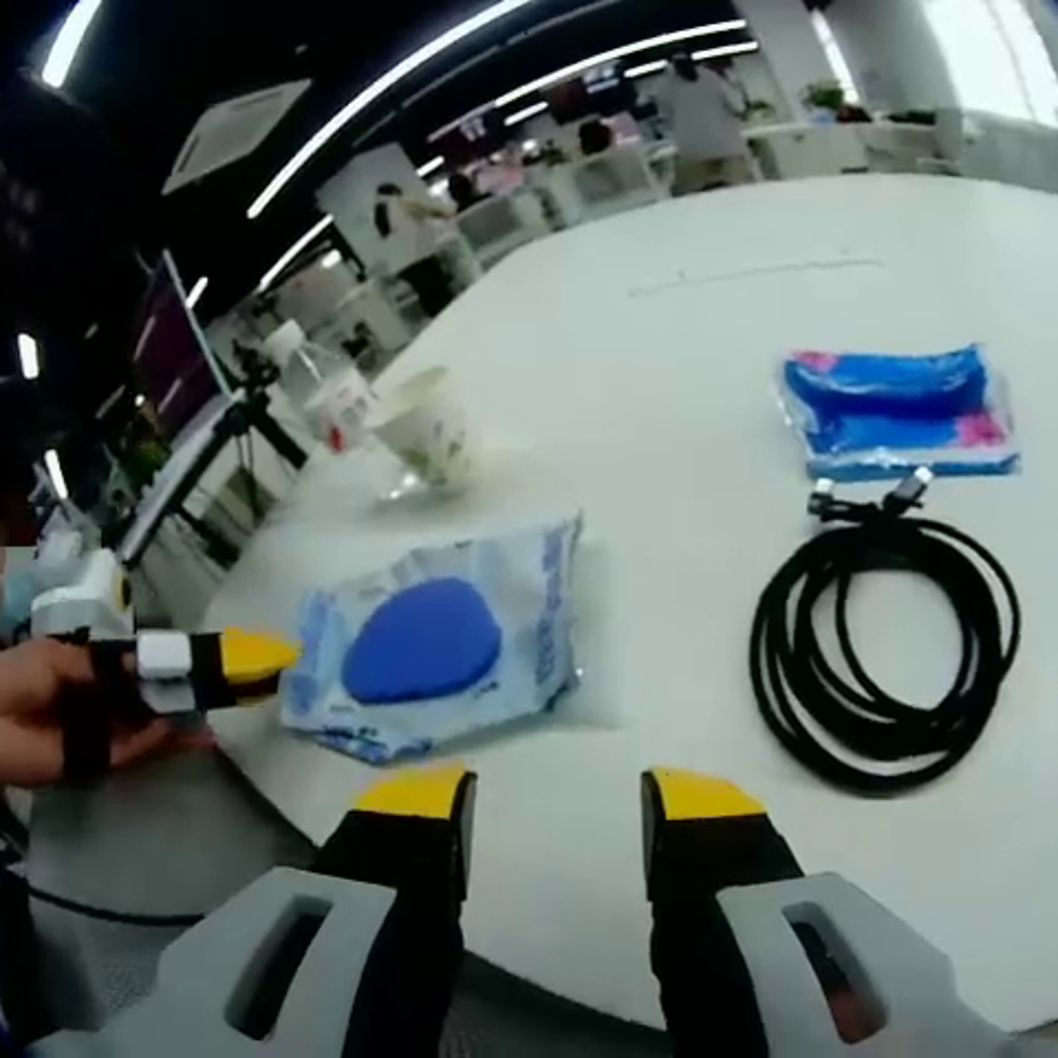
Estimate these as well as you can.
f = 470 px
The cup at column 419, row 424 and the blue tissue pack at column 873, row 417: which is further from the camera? It would be the cup.
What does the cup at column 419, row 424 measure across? Maybe 0.06 metres.
